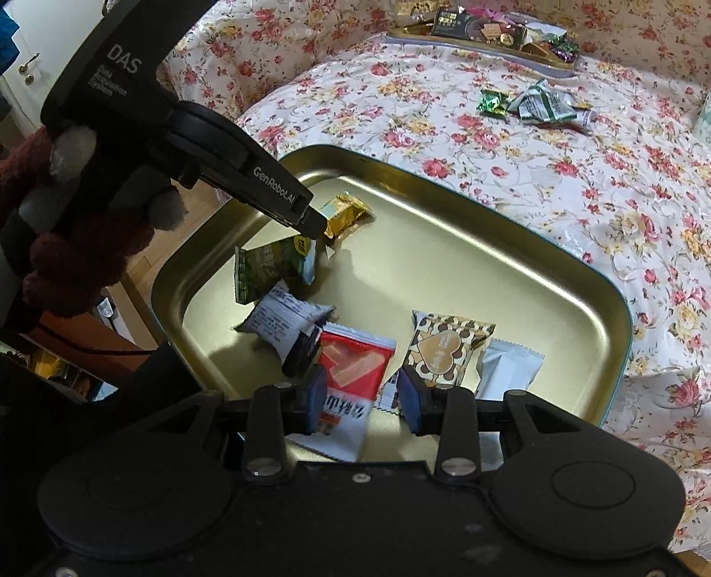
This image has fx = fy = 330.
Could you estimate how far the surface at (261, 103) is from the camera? 38.3 centimetres.
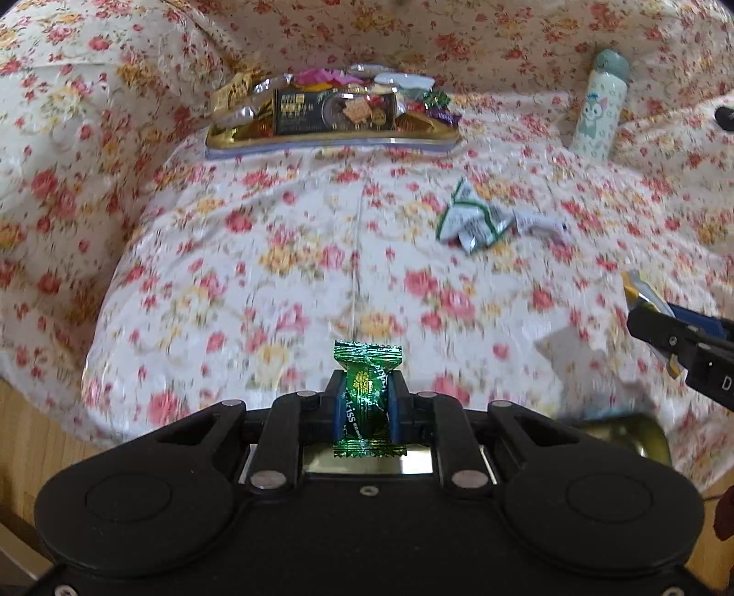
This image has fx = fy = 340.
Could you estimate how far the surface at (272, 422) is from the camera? 8.2 centimetres.
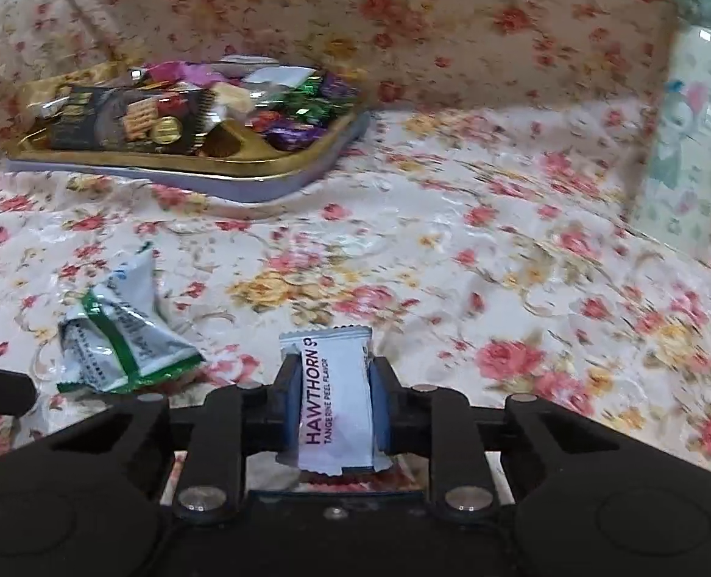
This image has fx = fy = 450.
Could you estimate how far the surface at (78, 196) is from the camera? 27.2 centimetres.
